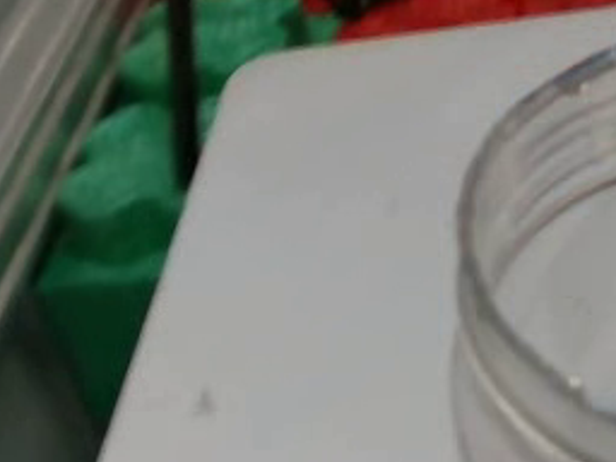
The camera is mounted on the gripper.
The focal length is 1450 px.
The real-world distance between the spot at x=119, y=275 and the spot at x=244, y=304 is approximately 23.4 centimeters.
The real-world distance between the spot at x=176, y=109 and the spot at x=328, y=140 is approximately 11.8 centimeters.
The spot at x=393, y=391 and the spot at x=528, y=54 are 27.0 centimeters apart.
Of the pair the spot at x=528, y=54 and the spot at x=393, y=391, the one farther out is the spot at x=528, y=54.
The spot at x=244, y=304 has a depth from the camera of 66.2 centimeters.
